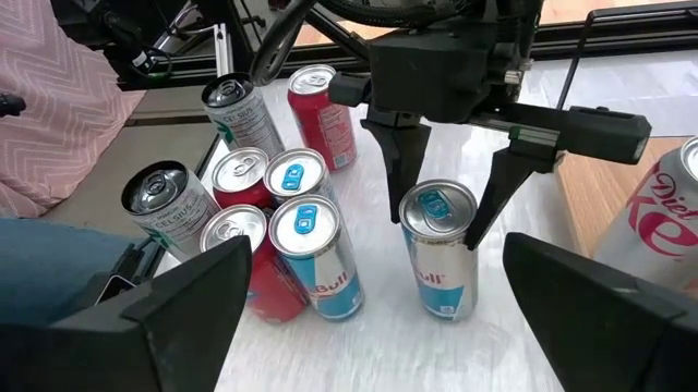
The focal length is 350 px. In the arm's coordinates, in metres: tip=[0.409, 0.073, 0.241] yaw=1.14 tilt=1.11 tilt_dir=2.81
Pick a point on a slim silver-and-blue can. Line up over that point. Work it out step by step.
Slim silver-and-blue can: at (440, 250)
Spot straight below the gripper: below the image
Gap right in the image ≈ 0.032 m
Gap up in the image ≈ 0.073 m
Image right, in the arm's axes = (cos(yaw), sin(yaw)) = (cos(1.14), sin(1.14)) = (0.418, 0.909)
Image up, in the arm's axes = (-sin(yaw), cos(yaw)) = (-0.909, 0.418)
Move = gap right × image right + gap up × image up = 0.032 × (0.418, 0.909) + 0.073 × (-0.909, 0.418) = (-0.053, 0.060) m
Goal = tip + move = (0.409, 0.073) + (-0.053, 0.060) = (0.356, 0.133) m
Length of the move = √((-0.053)² + 0.060²) = 0.080 m
Lined up before the move (within 0.02 m)? 0.080 ≥ 0.02, so no
